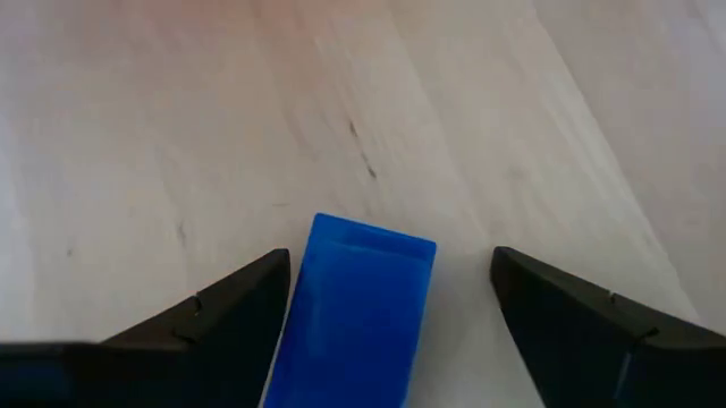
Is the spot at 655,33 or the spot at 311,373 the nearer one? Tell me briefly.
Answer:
The nearer one is the spot at 311,373.
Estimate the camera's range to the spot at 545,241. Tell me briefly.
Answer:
Estimated at 4.4 inches.
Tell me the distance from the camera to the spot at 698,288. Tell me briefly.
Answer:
Around 4.2 inches.
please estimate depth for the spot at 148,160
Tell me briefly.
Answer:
4.9 inches.
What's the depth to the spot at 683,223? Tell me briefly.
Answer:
It's about 4.3 inches away.
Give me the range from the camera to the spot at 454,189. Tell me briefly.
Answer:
4.5 inches.
